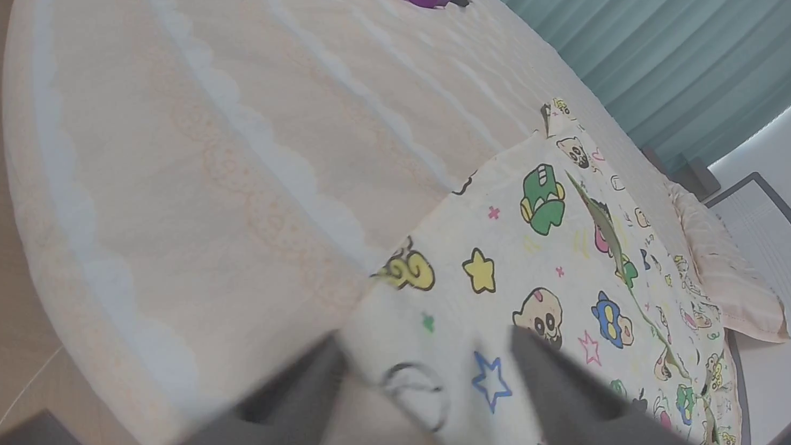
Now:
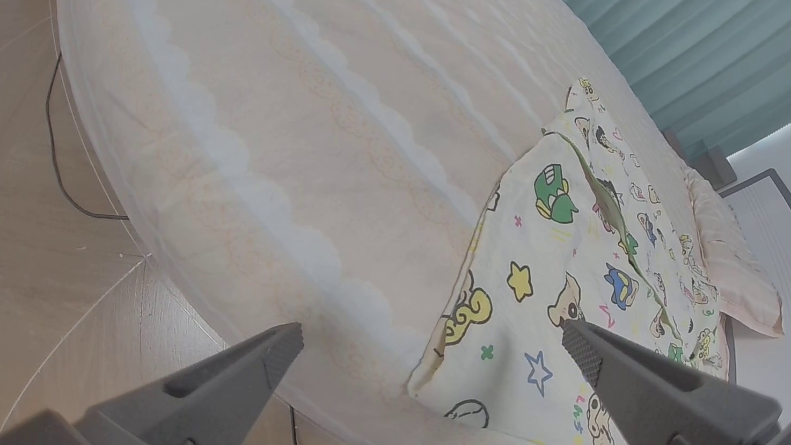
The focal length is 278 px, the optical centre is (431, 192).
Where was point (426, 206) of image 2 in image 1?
[326, 284]
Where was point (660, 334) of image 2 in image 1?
[666, 377]
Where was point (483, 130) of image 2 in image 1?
[424, 167]
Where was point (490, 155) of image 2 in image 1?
[433, 199]
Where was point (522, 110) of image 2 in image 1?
[481, 138]
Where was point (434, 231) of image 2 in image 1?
[337, 319]
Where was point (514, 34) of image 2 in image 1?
[474, 57]
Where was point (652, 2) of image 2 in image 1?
[619, 21]
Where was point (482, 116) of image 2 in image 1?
[425, 150]
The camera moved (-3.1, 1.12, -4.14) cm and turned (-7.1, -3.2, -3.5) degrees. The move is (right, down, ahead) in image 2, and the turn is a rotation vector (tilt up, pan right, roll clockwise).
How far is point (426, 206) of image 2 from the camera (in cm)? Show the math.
In image 1: (326, 284)
Lens distortion: small
With the camera's turn undone = (326, 284) rotated by (7.1, 3.2, 3.5) degrees = (342, 240)
Parallax in x = 342 − 426 = -84 px
Pixels from centre = 342 − 431 = -89 px
Depth = (focal length × move right − pixels from centre × move ahead) ÷ parallax = (278 × (-3.1) − (-89) × (-4.14)) ÷ (-84) = (-861.8 − 368.46) ÷ (-84) = -1230.26 ÷ (-84) = 14.6 cm
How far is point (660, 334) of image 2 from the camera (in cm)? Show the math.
In image 1: (666, 377)
Lens distortion: too large to triangulate
Depth ≈ 23.4 cm
